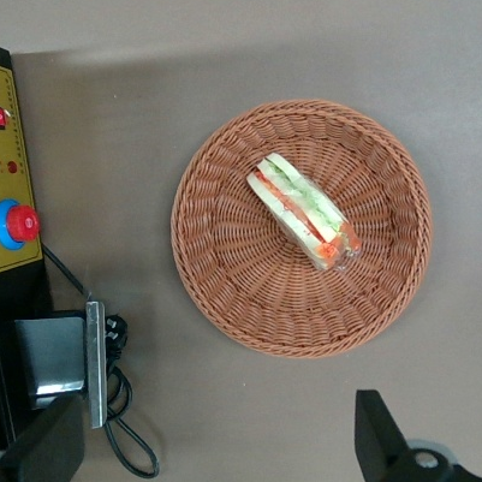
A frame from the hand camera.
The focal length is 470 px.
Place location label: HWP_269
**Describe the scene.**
A round woven basket holding a wrapped sandwich sits on a plain grey surface. On the left is a yellow and black control panel with a red button, along with a metal bracket and a black cable. Dark gripper parts show at the bottom edge.

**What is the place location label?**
The place location label is HWP_269.

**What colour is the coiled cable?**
Black

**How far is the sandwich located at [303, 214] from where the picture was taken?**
472 mm.

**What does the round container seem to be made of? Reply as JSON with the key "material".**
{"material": "wicker"}

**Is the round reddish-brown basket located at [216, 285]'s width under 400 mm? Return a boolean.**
True

